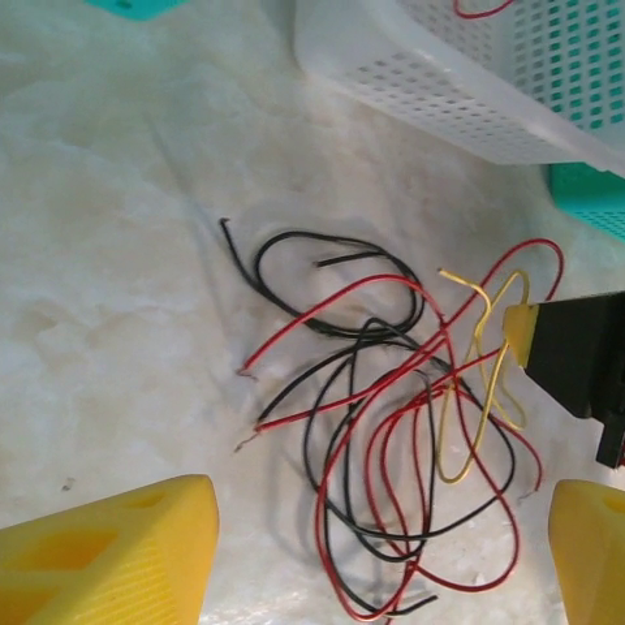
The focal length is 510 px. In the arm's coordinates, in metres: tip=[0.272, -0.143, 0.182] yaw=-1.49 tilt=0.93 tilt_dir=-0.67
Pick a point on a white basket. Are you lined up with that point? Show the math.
White basket: at (542, 81)
Where the gripper would land if lowered straight down: (118, 445)
Error right in the image ≈ 0.268 m
Error up in the image ≈ 0.268 m
Image right, in the arm's axes = (cos(yaw), sin(yaw)) = (cos(-1.49), sin(-1.49)) = (0.081, -0.997)
Image up, in the arm's axes = (-sin(yaw), cos(yaw)) = (0.997, 0.081)
Move = error right × image right + error up × image up = 0.268 × (0.081, -0.997) + 0.268 × (0.997, 0.081) = (0.289, -0.245) m
Target = tip + move = (0.272, -0.143) + (0.289, -0.245) = (0.561, -0.388) m
Length of the move = √(0.289² + (-0.245)²) = 0.379 m
Lined up (within 0.02 m)? 0.379 ≥ 0.02, so no
